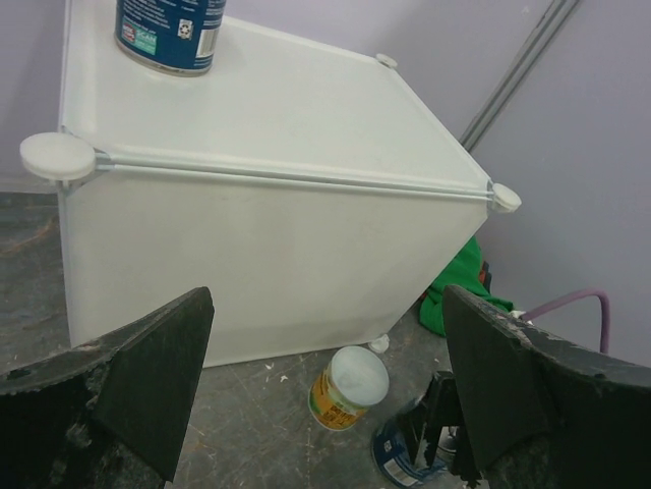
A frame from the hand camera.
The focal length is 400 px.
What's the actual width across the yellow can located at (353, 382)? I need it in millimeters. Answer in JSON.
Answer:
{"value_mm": 69}
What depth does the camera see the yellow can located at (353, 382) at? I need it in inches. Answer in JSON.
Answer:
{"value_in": 18.2}
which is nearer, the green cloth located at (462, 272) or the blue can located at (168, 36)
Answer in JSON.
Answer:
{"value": "blue can"}
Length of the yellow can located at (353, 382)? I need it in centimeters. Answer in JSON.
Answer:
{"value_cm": 10.9}
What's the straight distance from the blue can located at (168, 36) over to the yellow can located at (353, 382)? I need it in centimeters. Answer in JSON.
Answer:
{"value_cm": 39.4}
